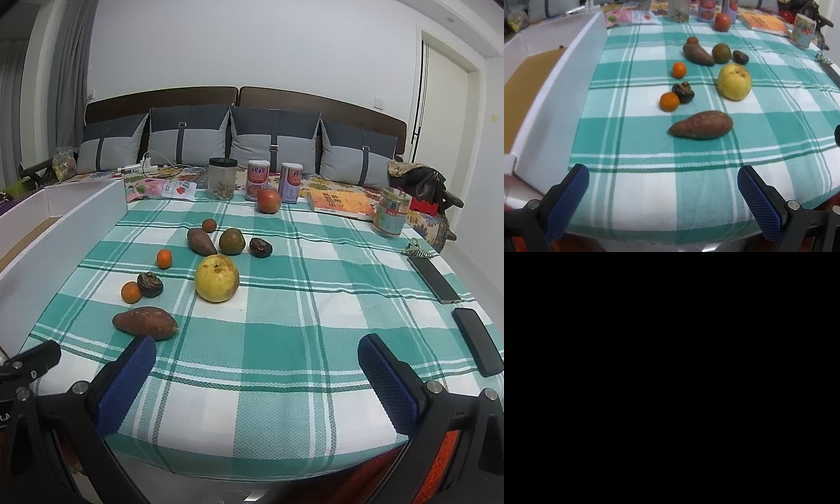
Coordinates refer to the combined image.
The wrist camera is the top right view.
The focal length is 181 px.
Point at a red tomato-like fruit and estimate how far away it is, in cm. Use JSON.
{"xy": [722, 21], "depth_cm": 51.5}
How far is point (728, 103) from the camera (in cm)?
30.7
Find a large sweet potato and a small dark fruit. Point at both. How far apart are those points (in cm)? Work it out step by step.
Large sweet potato: pixel (700, 125), depth ≈ 23.8 cm
Small dark fruit: pixel (740, 56), depth ≈ 39.0 cm
Offset across the image ≈ 20.6 cm
Depth offset = 39.0 - 23.8 = 15.2 cm
Distance = √(offset across the image² + depth offset²) = √(20.6² + 15.2²) = 25.6 cm
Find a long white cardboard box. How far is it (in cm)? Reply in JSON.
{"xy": [556, 85], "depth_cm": 20.5}
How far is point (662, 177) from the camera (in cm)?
21.8
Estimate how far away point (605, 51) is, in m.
0.455
